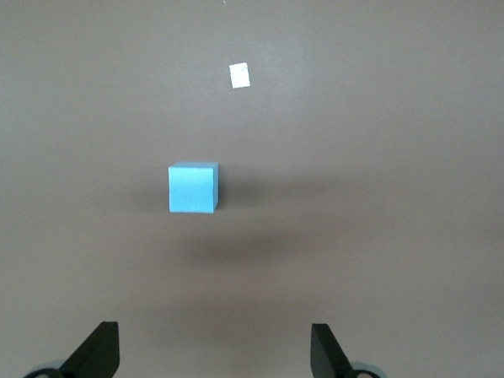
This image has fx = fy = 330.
Relative to the gripper, where exactly is the blue block at <194, 180>: left/right, above/below, ahead/behind, in cm? Use a full sentence.
Answer:
Reaching the blue block at <194, 180> means the fingers travel 4.7 cm left, 7.1 cm up and 28.2 cm forward.
